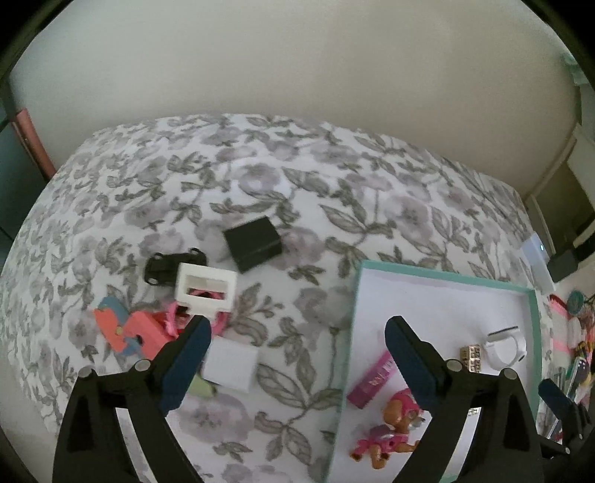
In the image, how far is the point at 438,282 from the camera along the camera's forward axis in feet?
0.716

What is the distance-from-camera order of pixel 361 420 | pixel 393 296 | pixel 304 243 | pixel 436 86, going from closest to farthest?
1. pixel 361 420
2. pixel 393 296
3. pixel 304 243
4. pixel 436 86

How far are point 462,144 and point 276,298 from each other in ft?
1.592

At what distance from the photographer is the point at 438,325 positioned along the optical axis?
20.2cm

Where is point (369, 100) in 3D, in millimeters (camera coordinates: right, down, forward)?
(139, -298, 349)

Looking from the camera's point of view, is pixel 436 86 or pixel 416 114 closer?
pixel 436 86

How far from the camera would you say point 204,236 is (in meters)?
0.252

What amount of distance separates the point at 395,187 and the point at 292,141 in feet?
0.597

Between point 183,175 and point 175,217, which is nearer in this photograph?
point 175,217

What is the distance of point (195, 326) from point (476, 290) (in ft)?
0.976

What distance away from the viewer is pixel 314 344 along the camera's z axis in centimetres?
19.9

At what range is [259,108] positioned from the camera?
1.347 ft

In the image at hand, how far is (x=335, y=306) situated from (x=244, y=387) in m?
0.115

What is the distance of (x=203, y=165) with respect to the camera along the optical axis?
1.042 feet

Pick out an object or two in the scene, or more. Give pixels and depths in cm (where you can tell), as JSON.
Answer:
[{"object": "black cube", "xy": [253, 243], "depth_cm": 21.9}, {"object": "black clip", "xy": [164, 266], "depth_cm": 20.5}, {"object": "teal-rimmed white tray", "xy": [355, 297]}, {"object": "pink toy dog", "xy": [391, 427], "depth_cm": 13.9}, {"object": "white block", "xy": [231, 366], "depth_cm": 16.4}, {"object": "orange toy", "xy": [126, 331], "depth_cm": 16.0}]

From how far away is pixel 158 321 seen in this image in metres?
0.183

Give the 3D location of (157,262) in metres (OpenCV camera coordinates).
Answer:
(-0.147, 0.007, 0.209)

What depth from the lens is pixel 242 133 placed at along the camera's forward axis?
1.180 ft
